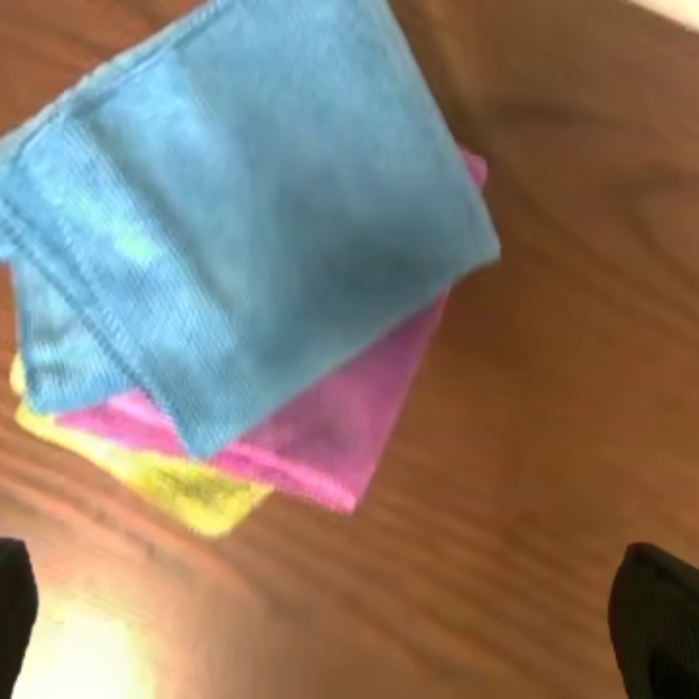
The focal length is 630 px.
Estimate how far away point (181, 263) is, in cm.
20.4
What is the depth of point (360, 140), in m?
0.220
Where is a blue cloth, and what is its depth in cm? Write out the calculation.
Position in the image: (232, 210)
Edges: (19, 342), (429, 97)
Size in the image = √((429 − 19)² + (342 − 97)²) = 478 px
Actual size ≈ 16.7 cm
Distance = focal length × actual size / size in the image = 630 × 16.7 / 478 = 22.0 cm
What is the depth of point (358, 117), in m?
0.220
